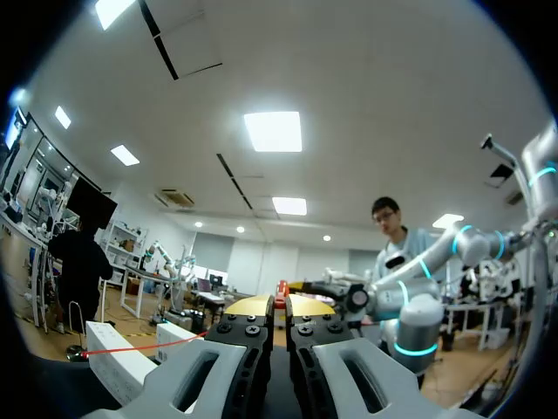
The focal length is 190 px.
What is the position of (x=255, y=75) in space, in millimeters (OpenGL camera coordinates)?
(-255, 1274, -1308)

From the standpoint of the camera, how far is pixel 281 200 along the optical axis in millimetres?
3395

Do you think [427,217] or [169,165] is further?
[427,217]

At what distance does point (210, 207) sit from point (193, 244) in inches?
86.95

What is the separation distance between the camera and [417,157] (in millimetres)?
1847

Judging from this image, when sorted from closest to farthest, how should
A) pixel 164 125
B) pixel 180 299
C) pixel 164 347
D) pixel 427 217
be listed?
pixel 164 347, pixel 164 125, pixel 180 299, pixel 427 217

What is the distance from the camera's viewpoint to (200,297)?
2.194m

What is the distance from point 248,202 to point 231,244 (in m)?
2.354

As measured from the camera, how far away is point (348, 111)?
155.1 centimetres

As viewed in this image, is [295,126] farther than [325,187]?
No

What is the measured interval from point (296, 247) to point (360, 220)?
2.212m

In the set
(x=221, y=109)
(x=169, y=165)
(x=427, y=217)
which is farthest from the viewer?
(x=427, y=217)

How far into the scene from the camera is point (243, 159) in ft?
8.116

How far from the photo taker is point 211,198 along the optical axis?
12.143 ft

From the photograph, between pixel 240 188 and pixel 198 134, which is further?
pixel 240 188

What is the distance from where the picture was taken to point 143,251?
12.621 ft

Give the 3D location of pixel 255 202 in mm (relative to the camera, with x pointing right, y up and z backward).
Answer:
(-541, 259, -3652)

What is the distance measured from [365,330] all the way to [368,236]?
124.91 inches

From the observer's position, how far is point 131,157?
249.7 cm

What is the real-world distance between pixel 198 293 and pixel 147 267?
3.221 metres

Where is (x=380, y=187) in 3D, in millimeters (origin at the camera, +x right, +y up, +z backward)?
(1531, 452, -2597)

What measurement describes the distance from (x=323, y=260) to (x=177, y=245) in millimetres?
4592

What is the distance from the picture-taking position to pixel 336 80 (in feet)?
4.143
